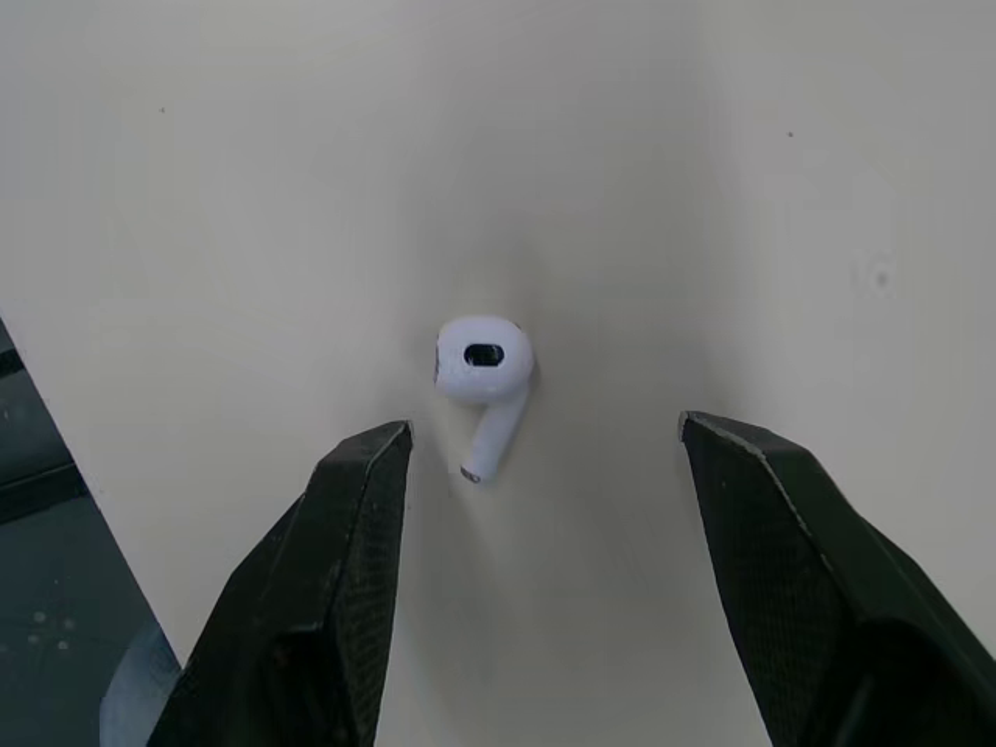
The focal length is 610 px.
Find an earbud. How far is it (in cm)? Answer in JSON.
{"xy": [484, 386], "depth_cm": 10.6}
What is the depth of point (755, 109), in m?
0.104
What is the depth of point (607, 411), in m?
0.112
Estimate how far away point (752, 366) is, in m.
0.113
